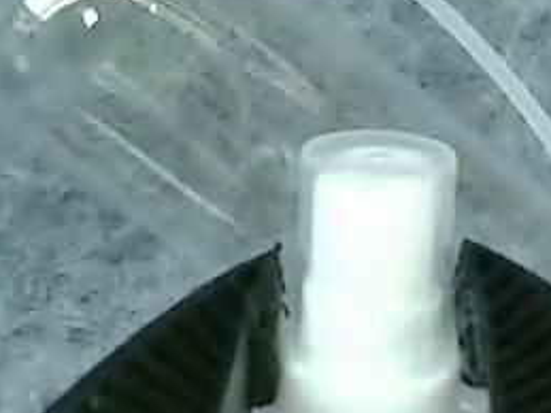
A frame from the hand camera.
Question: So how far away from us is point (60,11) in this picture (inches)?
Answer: around 6.5 inches

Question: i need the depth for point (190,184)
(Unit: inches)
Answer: around 6.8 inches

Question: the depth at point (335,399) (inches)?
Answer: around 4.9 inches

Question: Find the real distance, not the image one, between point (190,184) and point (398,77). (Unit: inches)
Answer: around 1.6 inches

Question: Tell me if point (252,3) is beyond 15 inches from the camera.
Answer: no

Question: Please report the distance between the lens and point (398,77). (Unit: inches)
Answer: around 6.3 inches

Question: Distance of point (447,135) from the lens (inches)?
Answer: around 6.4 inches

